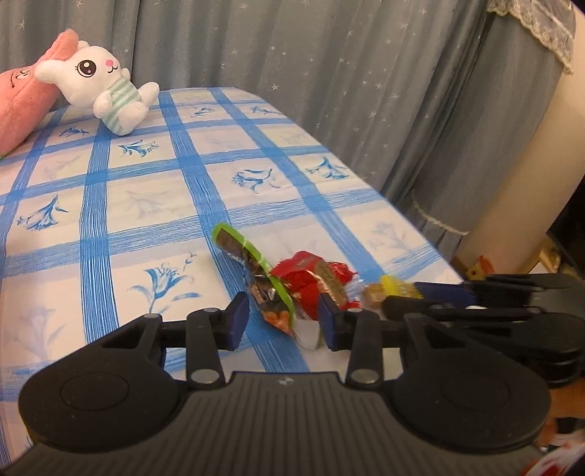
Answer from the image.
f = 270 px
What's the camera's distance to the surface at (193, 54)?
51 centimetres
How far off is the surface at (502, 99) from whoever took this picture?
68 centimetres
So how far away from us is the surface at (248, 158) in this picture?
35 centimetres
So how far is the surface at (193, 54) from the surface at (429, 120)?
99 centimetres
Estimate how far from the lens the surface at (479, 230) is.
120 centimetres
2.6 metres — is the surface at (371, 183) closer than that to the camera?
yep
